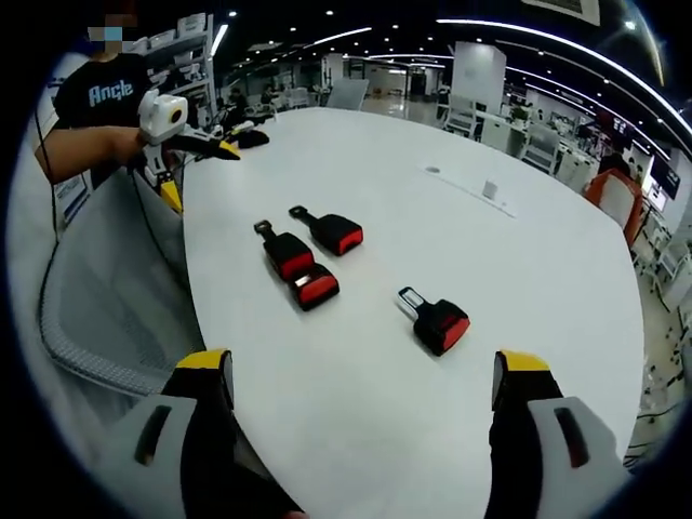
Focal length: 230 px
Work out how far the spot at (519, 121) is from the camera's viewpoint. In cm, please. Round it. Roughly 260 centimeters
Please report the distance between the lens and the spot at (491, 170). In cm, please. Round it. Roughly 71 centimeters
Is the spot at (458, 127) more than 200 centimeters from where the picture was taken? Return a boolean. True
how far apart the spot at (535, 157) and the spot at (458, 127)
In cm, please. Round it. Roughly 137 centimeters
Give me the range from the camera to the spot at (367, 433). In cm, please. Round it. Roughly 17 centimeters
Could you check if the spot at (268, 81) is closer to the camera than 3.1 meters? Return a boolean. False
